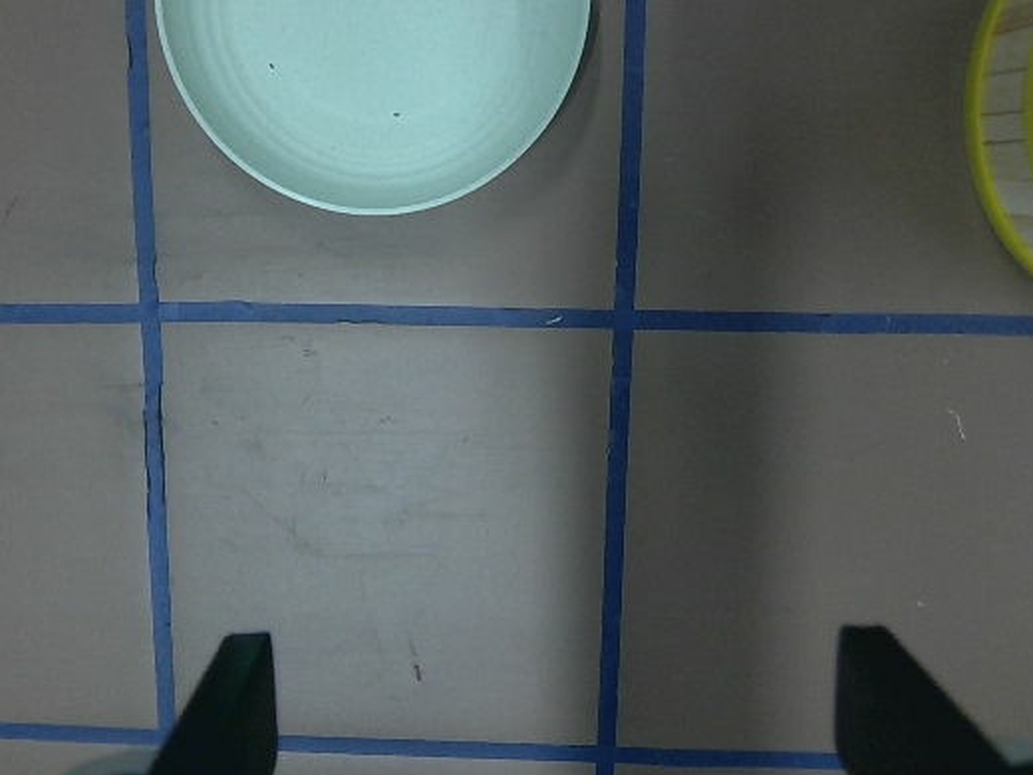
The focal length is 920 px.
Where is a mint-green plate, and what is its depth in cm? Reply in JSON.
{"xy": [374, 4], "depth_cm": 43.9}
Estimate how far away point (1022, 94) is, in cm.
39.0
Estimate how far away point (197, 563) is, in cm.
49.1
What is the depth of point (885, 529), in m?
0.473
